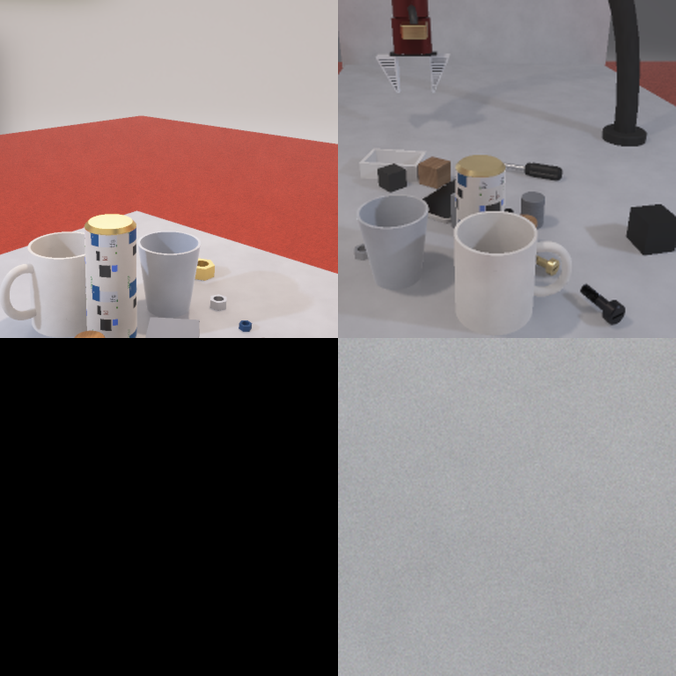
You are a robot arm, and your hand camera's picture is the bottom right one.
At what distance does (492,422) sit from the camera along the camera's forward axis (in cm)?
20.1

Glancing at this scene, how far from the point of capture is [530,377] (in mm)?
200

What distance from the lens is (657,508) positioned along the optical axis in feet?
0.67

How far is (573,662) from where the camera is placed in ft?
0.68

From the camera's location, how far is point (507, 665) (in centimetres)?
20.9

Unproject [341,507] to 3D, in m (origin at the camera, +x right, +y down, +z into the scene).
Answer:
(-0.040, 0.000, 0.204)

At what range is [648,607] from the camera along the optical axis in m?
0.21

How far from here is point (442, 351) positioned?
0.653ft

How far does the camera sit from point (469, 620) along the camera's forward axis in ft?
0.68

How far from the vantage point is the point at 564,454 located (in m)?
0.20
